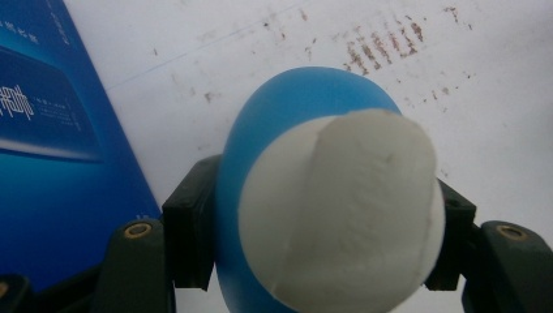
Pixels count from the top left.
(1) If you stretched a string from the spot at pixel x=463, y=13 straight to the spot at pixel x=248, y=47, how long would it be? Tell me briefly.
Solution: Best guess: 0.18 m.
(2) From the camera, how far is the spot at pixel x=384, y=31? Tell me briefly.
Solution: Looks like 0.23 m.
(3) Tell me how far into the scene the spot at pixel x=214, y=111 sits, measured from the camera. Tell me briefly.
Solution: Roughly 0.23 m from the viewpoint.
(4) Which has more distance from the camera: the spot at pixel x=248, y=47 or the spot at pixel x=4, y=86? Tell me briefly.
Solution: The farther one is the spot at pixel x=248, y=47.
